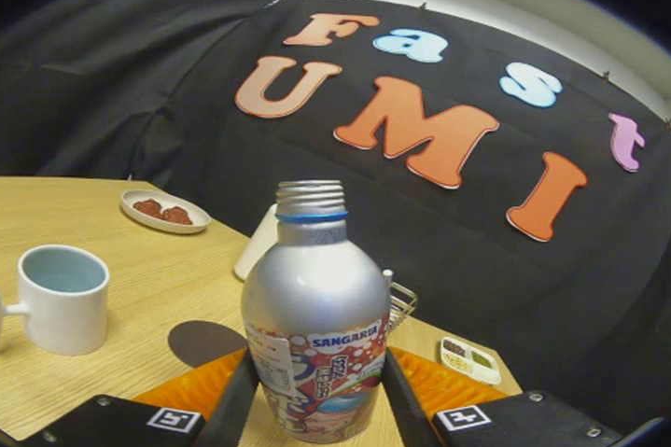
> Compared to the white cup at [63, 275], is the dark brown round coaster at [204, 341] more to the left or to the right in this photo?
right
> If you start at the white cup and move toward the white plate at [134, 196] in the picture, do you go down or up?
up
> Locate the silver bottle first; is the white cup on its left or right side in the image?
left
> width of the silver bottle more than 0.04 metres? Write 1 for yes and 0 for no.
1
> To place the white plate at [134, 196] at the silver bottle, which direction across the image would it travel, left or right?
right
